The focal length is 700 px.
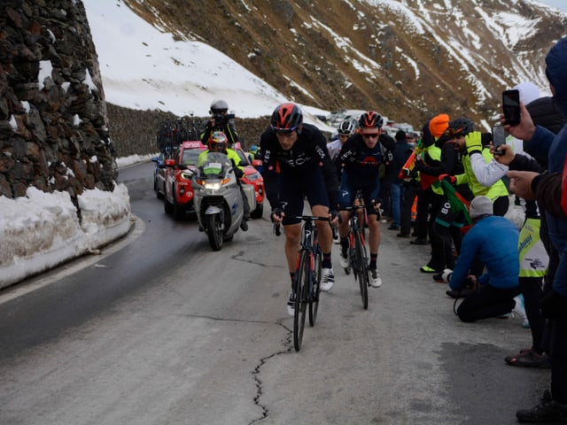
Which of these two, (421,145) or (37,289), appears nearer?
(37,289)

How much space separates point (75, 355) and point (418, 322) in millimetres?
3328

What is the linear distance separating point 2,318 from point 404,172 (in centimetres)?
566

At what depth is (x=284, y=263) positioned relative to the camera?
414 inches

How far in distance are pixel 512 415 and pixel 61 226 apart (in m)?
7.15

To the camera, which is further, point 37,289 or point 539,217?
point 37,289

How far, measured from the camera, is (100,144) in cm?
1341

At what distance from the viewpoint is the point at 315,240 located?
23.2 feet

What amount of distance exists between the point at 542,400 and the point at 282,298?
406 centimetres

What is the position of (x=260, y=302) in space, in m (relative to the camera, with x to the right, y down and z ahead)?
(-0.25, 1.01, 7.86)

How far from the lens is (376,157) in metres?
8.56

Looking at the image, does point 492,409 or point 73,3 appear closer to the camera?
point 492,409

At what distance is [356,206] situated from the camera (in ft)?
26.2

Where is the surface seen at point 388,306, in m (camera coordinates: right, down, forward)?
(1.17, 1.05, 7.77)

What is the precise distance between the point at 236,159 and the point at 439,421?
28.9 feet

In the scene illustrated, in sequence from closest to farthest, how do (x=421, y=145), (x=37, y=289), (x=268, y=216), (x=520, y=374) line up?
(x=520, y=374) < (x=37, y=289) < (x=421, y=145) < (x=268, y=216)

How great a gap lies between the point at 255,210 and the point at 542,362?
11.1 metres

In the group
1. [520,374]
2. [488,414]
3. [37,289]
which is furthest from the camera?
[37,289]

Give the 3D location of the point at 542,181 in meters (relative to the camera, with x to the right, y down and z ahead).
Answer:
(1.39, -0.17, 3.74)

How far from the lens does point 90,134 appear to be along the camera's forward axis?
13.0 metres

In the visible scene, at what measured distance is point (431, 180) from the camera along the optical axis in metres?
10.8

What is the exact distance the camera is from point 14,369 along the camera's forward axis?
5.34 m

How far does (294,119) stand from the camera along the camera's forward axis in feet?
21.7
